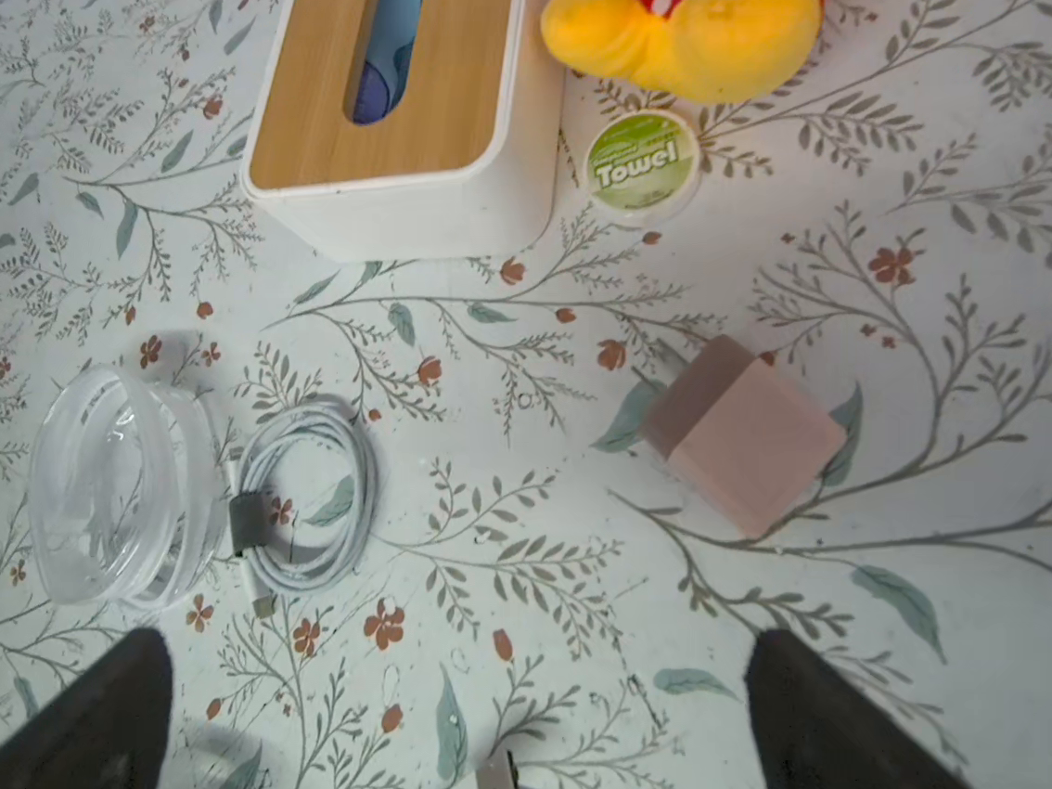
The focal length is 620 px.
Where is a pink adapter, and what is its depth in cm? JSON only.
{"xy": [739, 433], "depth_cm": 19.0}
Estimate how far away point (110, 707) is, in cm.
8.0
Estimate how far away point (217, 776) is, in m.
0.25
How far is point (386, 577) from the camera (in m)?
0.25
